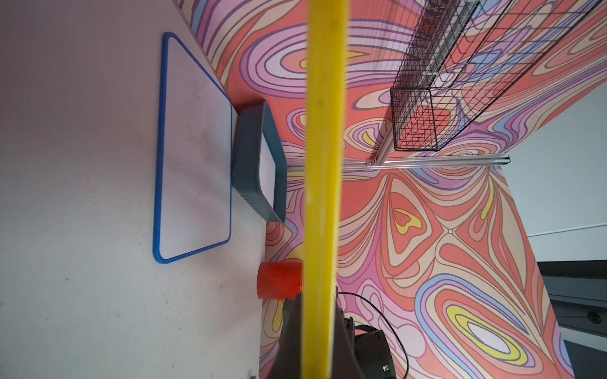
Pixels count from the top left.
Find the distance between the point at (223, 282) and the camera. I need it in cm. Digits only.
43.5
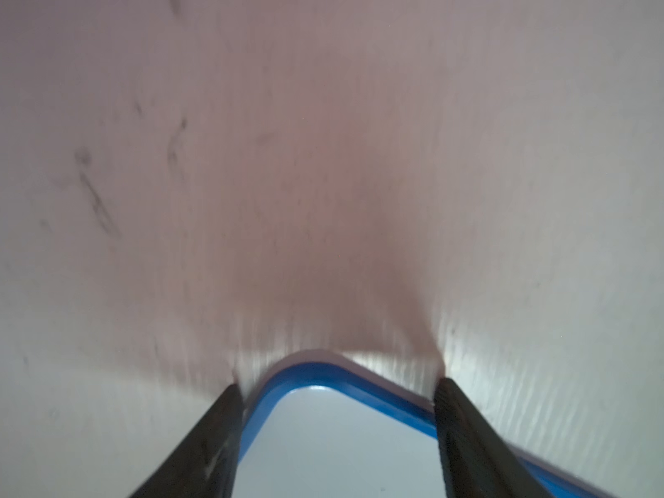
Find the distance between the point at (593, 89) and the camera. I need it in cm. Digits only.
6.9
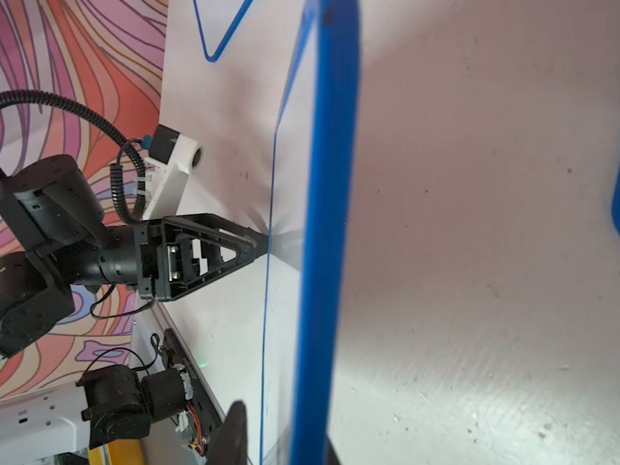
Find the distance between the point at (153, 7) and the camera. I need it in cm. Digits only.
56.4
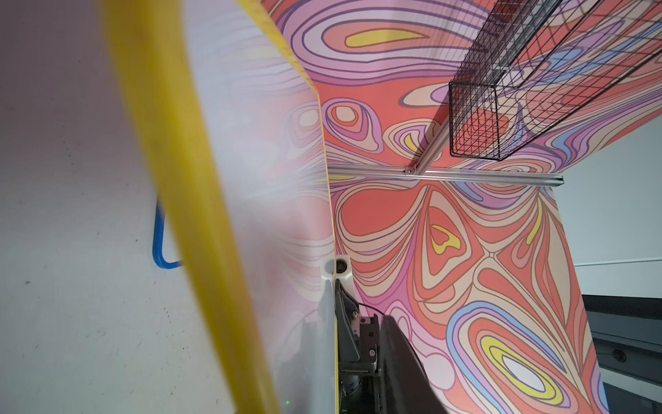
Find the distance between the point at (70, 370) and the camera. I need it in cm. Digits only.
15.9
